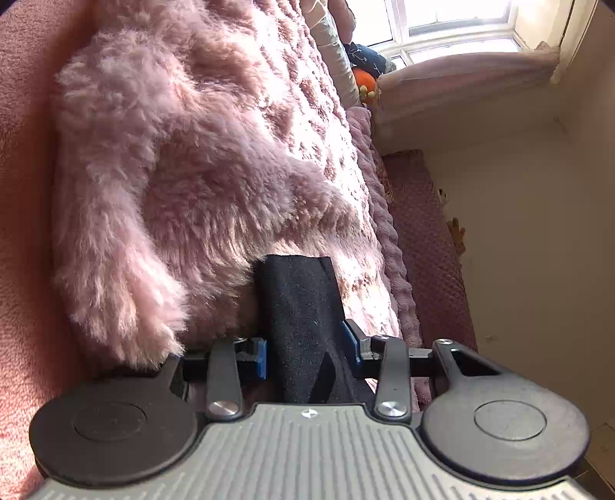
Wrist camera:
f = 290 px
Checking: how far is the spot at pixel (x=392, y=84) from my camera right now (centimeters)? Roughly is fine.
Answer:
139
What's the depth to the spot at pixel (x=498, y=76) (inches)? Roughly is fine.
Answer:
49
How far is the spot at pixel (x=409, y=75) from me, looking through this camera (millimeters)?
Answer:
1348
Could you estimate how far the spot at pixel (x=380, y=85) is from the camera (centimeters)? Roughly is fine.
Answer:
141
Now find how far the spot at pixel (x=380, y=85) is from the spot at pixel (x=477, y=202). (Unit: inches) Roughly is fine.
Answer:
57
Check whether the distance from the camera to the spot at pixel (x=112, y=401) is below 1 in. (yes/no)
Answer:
no
